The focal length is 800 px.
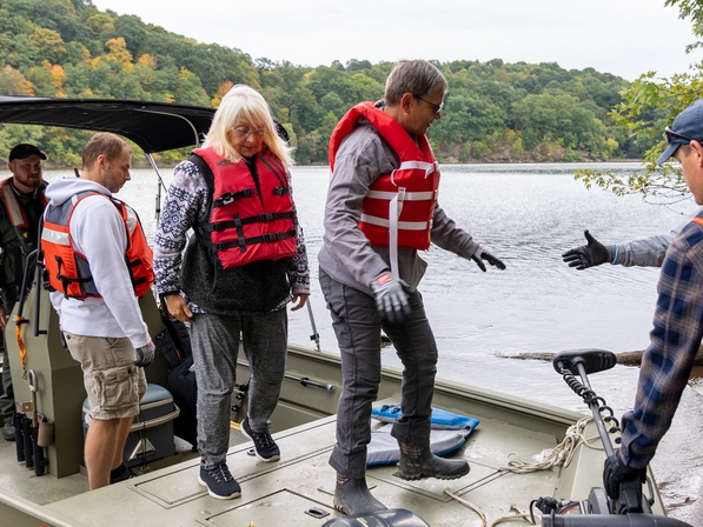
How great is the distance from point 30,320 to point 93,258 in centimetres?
90

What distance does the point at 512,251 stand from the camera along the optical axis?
18.3 metres

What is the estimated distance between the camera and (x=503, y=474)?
10.5 ft

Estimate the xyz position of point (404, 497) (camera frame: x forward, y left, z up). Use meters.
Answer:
(3.04, -0.21, -0.89)

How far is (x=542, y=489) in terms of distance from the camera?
3068 millimetres

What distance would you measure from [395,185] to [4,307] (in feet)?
10.0

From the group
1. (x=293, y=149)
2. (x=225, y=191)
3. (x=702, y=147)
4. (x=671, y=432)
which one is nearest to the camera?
(x=702, y=147)

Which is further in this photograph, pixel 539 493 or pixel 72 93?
pixel 72 93

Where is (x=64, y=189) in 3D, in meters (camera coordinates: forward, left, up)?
(3.29, 1.13, 0.29)

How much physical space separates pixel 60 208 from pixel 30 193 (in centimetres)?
137

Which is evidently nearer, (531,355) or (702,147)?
(702,147)

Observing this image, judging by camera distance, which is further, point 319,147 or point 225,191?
point 319,147

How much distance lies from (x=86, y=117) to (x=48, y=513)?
2.54m

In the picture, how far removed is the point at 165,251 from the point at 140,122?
237 cm

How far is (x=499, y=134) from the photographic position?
34.9m

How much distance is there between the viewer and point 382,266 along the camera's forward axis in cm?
249

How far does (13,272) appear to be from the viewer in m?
4.79

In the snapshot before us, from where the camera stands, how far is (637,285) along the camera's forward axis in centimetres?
1454

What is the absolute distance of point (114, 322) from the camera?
3.35 m

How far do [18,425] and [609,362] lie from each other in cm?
303

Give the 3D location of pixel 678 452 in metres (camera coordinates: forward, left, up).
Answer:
(5.67, -2.41, -1.39)

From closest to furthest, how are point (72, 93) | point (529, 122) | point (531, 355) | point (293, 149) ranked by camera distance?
point (293, 149), point (531, 355), point (72, 93), point (529, 122)

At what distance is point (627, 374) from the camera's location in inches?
335
